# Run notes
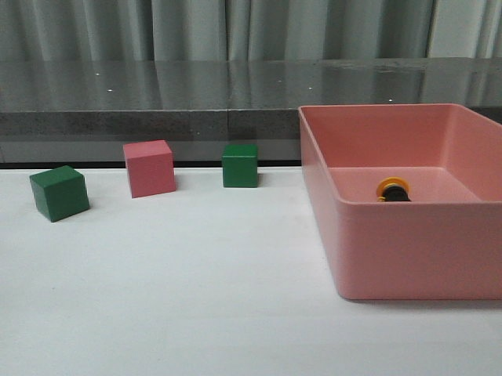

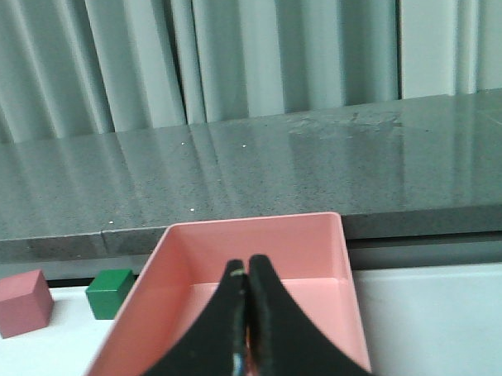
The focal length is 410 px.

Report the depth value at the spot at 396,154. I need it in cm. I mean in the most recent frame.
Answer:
74.8 cm from the camera.
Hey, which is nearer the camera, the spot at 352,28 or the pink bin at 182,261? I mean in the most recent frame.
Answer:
The nearer one is the pink bin at 182,261.
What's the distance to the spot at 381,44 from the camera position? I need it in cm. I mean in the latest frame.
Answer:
Close to 107.5 cm.
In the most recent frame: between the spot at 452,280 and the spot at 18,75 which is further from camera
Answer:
The spot at 18,75 is further away.
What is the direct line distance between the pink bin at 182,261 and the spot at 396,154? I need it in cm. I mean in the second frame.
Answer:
About 43.1 cm apart.
